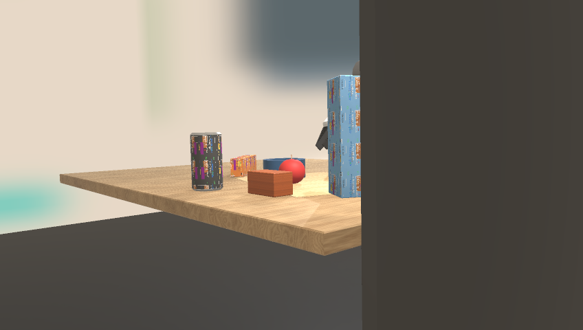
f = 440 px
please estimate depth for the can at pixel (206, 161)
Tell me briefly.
Roughly 91.0cm.
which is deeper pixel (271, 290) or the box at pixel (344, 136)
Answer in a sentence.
Pixel (271, 290) is the more distant one.
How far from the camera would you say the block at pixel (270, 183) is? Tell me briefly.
81.1cm, roughly.
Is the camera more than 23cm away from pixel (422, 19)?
yes
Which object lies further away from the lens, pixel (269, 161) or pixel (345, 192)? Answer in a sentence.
Pixel (269, 161), it's more distant.
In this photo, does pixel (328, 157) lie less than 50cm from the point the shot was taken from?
no
